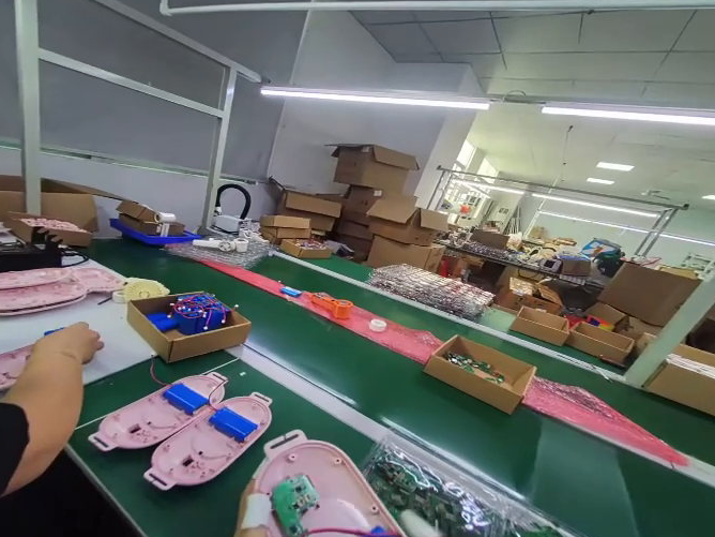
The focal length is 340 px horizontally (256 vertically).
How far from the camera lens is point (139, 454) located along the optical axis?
455mm

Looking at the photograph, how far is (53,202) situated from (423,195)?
327.2 cm

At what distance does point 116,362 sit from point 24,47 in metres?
1.254

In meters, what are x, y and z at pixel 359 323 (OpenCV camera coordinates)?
(0.006, 0.213, 1.001)

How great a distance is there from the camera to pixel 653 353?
1.060 meters

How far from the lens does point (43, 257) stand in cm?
91.6

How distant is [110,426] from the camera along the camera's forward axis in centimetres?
47.1

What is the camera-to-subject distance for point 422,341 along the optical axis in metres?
0.982

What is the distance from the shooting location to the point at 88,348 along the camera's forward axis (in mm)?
527

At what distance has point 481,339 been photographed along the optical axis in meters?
1.387

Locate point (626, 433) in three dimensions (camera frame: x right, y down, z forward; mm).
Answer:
(591, 480, 770)

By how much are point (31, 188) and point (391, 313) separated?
1.550 m

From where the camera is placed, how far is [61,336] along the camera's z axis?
0.502 meters

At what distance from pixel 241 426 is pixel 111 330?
420 mm

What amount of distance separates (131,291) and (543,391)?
1.084m

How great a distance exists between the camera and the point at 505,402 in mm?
737

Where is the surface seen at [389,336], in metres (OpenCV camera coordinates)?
(0.092, 0.256, 0.974)

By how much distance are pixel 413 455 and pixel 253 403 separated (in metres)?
0.275
